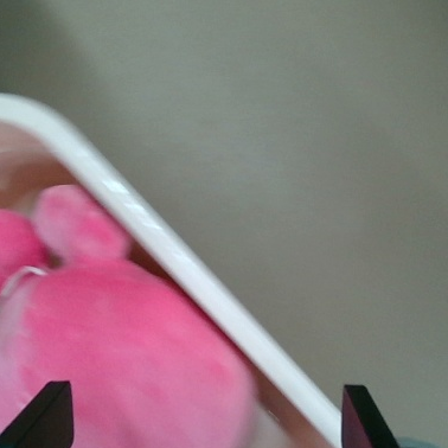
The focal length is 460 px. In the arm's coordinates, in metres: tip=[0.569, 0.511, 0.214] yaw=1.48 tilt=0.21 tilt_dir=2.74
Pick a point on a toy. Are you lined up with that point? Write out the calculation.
Toy: at (164, 390)
Where the gripper would land: (211, 356)
Error right in the picture ≈ -0.024 m
Error up in the picture ≈ -0.015 m
Picture right, in the arm's axes = (cos(yaw), sin(yaw)) = (cos(1.48), sin(1.48)) = (0.091, 0.996)
Picture up, in the arm's axes = (-sin(yaw), cos(yaw)) = (-0.996, 0.091)
Move = error right × picture right + error up × picture up = -0.024 × (0.091, 0.996) + (-0.015) × (-0.996, 0.091) = (0.013, -0.025) m
New position = tip + move = (0.569, 0.511) + (0.013, -0.025) = (0.582, 0.486) m
Length of the move = √(0.013² + (-0.025)²) = 0.028 m
Lined up (within 0.02 m)? 0.028 ≥ 0.02, so no
